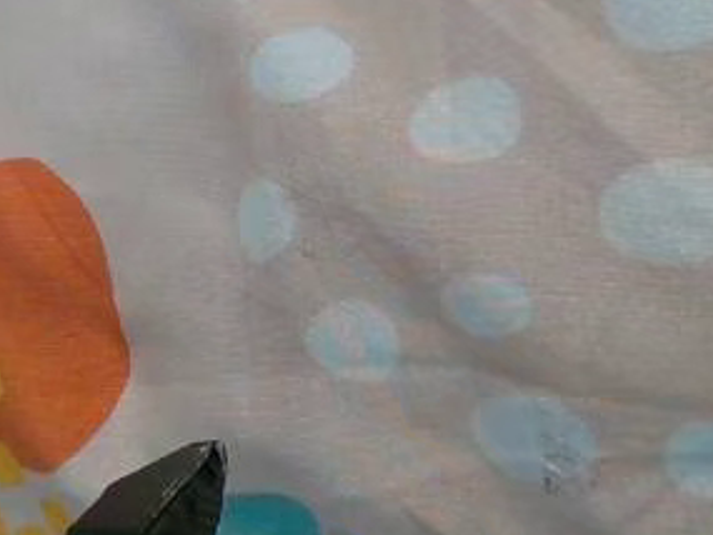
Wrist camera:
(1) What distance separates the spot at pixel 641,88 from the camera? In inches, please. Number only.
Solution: 5.0
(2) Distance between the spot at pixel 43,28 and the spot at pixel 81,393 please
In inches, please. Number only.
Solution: 2.7
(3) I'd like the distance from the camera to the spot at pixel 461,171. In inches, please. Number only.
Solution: 5.5
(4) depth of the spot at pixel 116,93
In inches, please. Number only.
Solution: 7.2
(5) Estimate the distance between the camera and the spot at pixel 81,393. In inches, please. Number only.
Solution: 7.4
